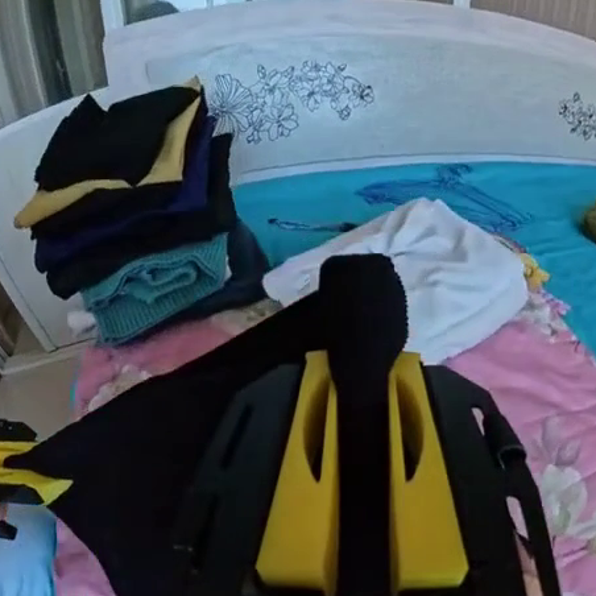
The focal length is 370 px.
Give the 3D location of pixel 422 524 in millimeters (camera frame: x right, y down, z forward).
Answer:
(22, 42, 57)

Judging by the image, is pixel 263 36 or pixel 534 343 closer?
pixel 534 343

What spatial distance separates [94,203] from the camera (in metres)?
0.50

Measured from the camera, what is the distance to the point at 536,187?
3.096 ft

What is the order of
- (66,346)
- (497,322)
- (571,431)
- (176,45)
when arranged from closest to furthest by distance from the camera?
(571,431), (497,322), (176,45), (66,346)

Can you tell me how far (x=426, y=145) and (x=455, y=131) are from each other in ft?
0.34

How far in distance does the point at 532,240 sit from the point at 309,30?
0.76m

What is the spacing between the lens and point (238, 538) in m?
0.06

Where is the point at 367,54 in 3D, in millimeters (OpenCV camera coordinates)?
(154, -647, 860)

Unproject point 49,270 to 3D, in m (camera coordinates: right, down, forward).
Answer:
(-0.436, -0.058, 0.580)

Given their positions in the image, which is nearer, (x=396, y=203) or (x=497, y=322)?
(x=497, y=322)

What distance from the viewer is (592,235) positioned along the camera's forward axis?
29.08 inches

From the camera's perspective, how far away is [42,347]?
58.69 inches

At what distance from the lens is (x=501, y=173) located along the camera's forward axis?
999 millimetres

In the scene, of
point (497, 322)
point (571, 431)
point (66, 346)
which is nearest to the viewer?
point (571, 431)

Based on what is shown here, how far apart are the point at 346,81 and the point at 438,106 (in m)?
0.28

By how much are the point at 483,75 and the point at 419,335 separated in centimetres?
91.7

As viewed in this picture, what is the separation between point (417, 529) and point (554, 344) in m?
0.59

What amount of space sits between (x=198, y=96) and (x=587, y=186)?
3.830 feet

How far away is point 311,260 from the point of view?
55.6 centimetres

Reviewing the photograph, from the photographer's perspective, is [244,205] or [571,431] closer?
[571,431]

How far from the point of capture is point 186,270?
54.9cm

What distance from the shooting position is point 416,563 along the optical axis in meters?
0.05
